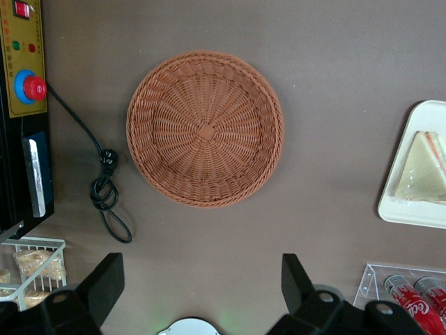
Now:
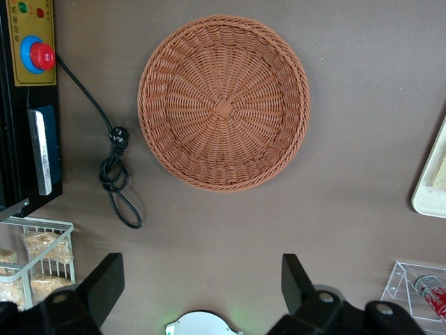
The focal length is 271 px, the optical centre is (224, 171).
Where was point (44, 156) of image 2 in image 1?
[38, 181]
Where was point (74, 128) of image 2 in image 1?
[64, 151]
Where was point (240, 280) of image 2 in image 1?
[227, 287]
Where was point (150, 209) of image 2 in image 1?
[140, 224]
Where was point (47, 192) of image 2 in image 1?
[41, 215]
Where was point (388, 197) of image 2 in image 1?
[357, 206]
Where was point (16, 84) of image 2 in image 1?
[11, 116]
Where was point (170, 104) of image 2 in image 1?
[156, 128]
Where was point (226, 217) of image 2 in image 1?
[212, 229]
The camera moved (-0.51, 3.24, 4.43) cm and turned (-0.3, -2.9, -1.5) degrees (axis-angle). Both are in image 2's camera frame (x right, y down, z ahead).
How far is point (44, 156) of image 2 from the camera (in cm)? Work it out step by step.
Match in image 1: (38, 181)
Lens distortion: small
Corrected for the turn = (38, 181) rotated by (0.3, 2.9, 1.5) degrees = (57, 175)
Shift in y = 175 - 156 = 19 px
Pixels from centre = 175 - 171 = 4 px
Depth = (focal length * move down - pixels from centre * move ahead) / shift = (271 * 3.24 - 4 * 4.43) / 19 = (878.04 - 17.72) / 19 = 860.32 / 19 = 45.3 cm
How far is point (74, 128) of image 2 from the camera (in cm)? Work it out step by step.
Match in image 1: (64, 151)
Lens distortion: small
Corrected for the turn = (64, 151) rotated by (0.3, 2.9, 1.5) degrees = (82, 146)
Shift in y = 146 - 128 = 18 px
Pixels from centre = 146 - 171 = -25 px
Depth = (focal length * move down - pixels from centre * move ahead) / shift = (271 * 3.24 - (-25) * 4.43) / 18 = (878.04 - (-110.75)) / 18 = 988.79 / 18 = 54.9 cm
